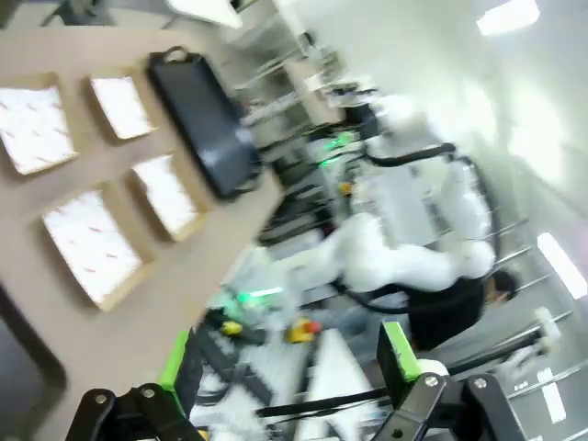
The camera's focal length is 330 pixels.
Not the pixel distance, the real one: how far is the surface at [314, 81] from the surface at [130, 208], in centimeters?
Somewhere around 224.1 cm.
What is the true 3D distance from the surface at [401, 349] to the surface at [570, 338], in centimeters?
318.4 cm or so.
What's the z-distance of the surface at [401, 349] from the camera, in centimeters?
Somewhere near 11.1 cm.
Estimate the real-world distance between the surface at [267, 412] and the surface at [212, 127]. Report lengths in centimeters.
Around 68.2 cm, point to point.
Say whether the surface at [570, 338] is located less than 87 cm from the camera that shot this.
No.
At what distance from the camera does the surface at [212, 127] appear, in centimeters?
I'd estimate 78.2 cm.
